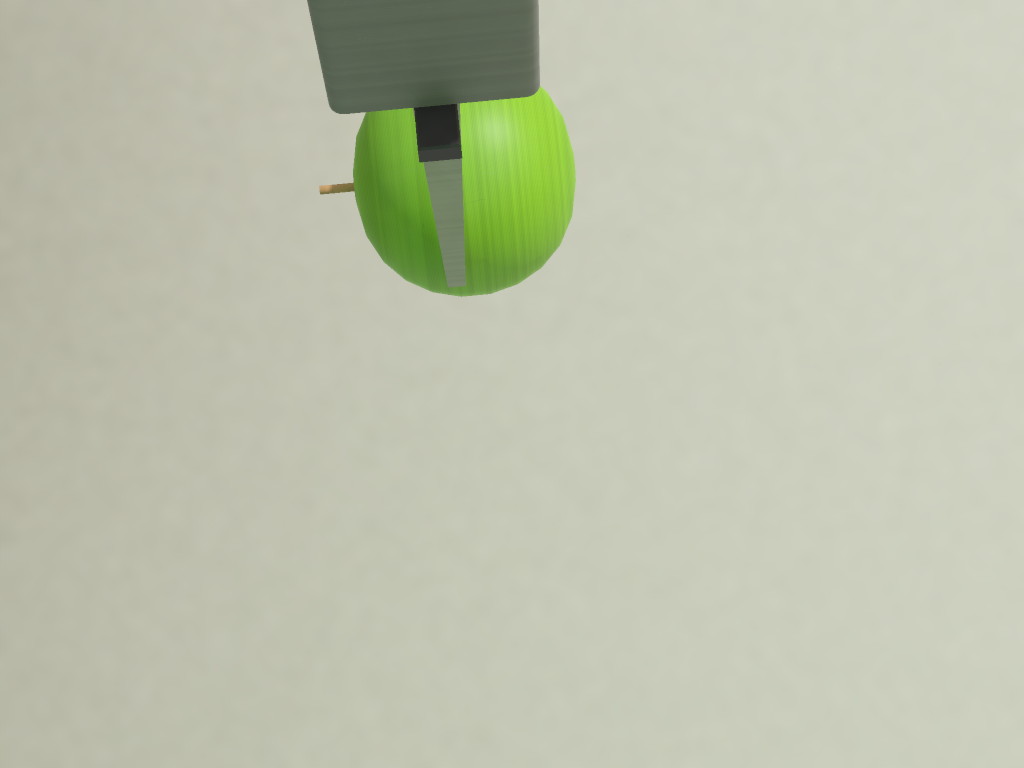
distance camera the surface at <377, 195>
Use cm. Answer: 53 cm
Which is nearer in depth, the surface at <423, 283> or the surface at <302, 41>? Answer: the surface at <423, 283>
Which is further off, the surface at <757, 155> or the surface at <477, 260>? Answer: the surface at <757, 155>
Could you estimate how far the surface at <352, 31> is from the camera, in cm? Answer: 39 cm
